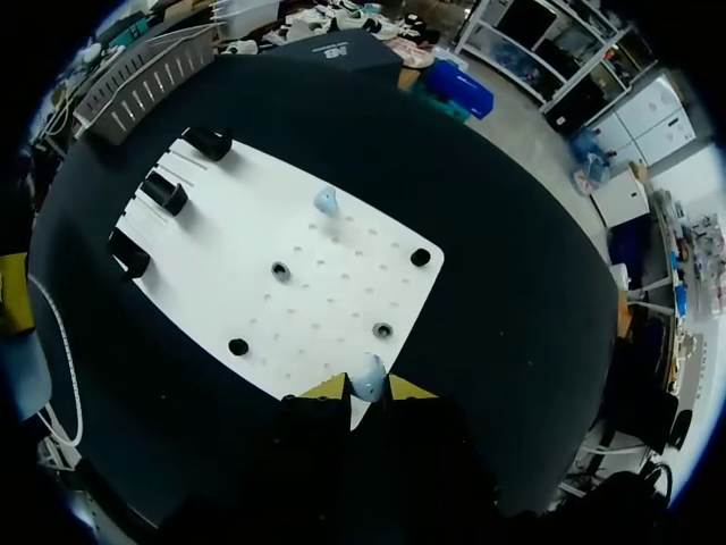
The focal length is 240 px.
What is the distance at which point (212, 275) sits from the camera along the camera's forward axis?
0.495 feet

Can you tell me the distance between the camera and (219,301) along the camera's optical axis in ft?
0.490

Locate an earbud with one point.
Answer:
(365, 376)

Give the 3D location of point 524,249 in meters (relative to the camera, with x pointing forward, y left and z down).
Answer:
(0.212, -0.165, -0.038)

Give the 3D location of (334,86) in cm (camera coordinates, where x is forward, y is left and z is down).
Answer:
(20.9, 4.0, -23.4)

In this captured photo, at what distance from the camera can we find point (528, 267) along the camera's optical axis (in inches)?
8.22

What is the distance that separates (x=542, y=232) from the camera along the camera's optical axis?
223mm

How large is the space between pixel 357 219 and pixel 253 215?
81 mm

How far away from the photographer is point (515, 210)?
0.219 meters

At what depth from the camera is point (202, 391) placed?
14.1 centimetres

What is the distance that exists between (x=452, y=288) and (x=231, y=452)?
0.753 feet

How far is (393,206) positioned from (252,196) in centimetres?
11.5

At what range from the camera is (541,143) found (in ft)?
4.747

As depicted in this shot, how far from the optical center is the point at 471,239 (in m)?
0.200

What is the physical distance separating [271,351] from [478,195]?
0.756 feet

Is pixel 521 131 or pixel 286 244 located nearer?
pixel 286 244

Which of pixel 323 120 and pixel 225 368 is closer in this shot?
pixel 225 368

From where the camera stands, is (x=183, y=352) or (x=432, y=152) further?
(x=432, y=152)
